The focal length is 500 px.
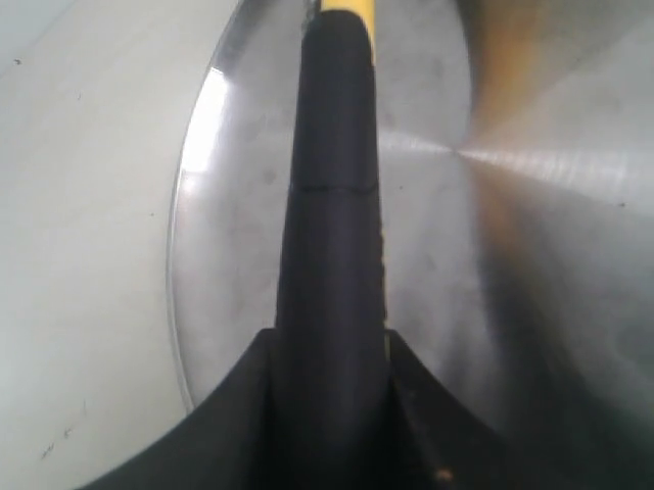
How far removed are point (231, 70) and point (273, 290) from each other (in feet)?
0.332

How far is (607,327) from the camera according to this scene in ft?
0.369

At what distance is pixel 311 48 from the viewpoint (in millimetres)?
119

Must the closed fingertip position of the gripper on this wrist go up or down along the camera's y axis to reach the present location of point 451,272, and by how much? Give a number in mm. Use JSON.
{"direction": "up", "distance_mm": 21}

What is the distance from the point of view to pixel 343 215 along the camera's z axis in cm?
9.5

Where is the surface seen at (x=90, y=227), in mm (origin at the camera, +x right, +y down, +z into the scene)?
(-146, 1, 314)

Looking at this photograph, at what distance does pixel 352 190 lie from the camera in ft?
0.322

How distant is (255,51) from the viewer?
218 millimetres

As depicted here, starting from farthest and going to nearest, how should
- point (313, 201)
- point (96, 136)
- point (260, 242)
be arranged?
point (96, 136), point (260, 242), point (313, 201)

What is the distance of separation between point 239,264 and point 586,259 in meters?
0.127

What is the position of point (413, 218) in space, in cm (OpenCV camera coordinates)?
(2.7, -0.2, 15.4)

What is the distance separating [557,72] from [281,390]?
0.107 m

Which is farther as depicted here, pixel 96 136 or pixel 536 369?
pixel 96 136

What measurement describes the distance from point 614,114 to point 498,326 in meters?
0.058

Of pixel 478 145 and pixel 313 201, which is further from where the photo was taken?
pixel 478 145

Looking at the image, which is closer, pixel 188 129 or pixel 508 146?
pixel 508 146

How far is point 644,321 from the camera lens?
0.354ft

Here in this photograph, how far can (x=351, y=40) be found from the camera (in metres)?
0.117

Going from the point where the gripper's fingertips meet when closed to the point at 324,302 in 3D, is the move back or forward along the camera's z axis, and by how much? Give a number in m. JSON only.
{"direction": "back", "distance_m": 0.032}

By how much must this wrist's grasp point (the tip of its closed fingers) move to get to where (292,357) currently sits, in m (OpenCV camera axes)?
(-0.007, -0.011, -0.034)

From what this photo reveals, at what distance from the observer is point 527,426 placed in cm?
11.9

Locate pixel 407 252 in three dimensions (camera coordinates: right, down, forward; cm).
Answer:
(2.5, 0.8, 15.2)

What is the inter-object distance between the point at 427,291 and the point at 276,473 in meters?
0.075

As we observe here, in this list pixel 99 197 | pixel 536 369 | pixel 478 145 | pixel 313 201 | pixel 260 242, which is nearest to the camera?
pixel 313 201

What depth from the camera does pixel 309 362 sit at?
3.30 inches

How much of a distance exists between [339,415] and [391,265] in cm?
8.0

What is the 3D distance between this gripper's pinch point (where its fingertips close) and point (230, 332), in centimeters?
8.6
